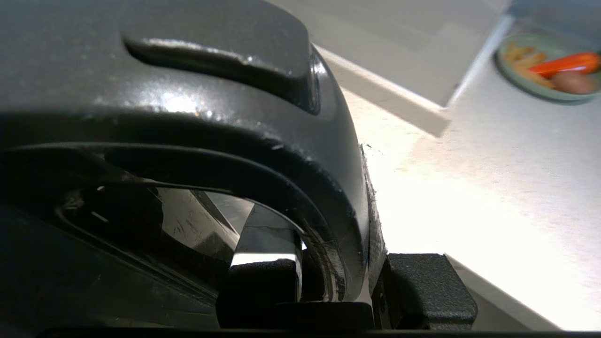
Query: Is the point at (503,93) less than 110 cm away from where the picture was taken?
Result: Yep.
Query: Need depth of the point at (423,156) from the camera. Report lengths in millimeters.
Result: 477 mm.
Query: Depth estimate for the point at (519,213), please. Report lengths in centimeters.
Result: 42.1 cm.
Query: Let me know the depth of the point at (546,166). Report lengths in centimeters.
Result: 47.3 cm.
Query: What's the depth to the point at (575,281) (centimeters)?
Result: 36.6 cm.
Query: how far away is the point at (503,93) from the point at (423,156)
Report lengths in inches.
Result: 10.0 in.
